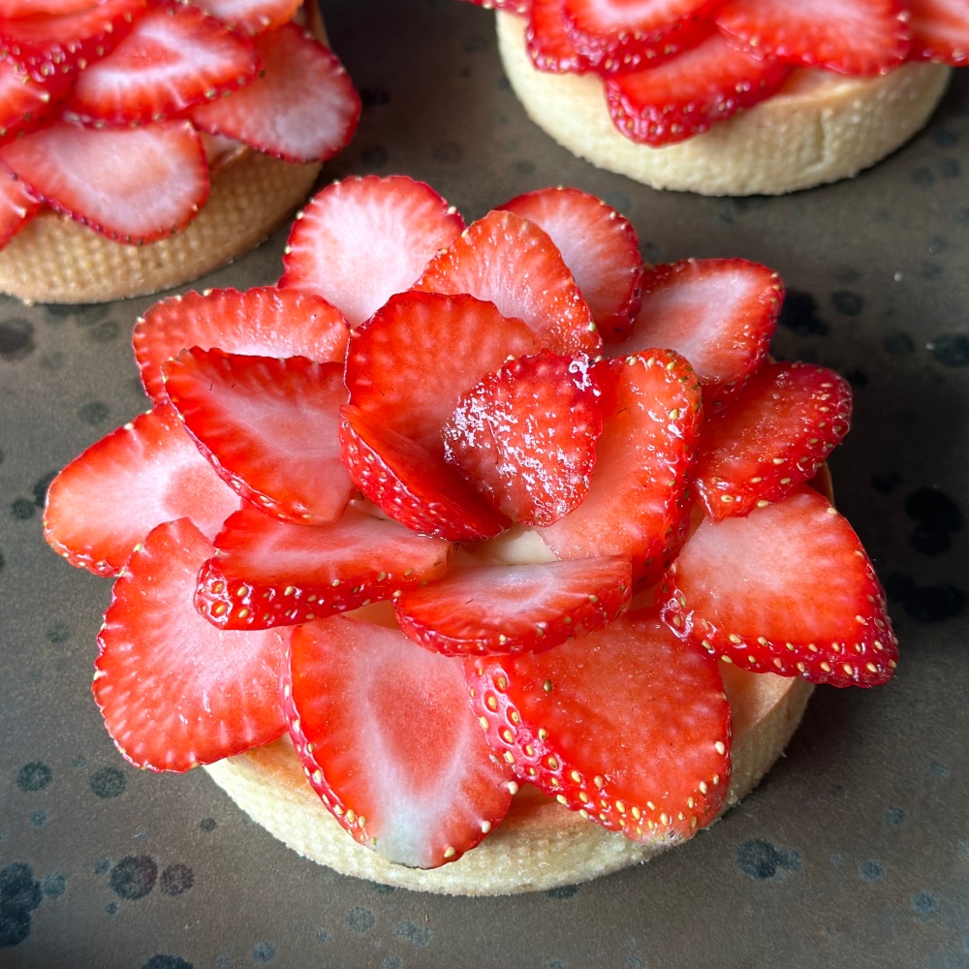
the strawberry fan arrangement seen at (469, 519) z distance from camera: 0.232 m.
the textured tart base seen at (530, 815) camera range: 0.241 m.
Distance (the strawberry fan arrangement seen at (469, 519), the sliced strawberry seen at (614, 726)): 0.029 m.
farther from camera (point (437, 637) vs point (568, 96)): Point (568, 96).
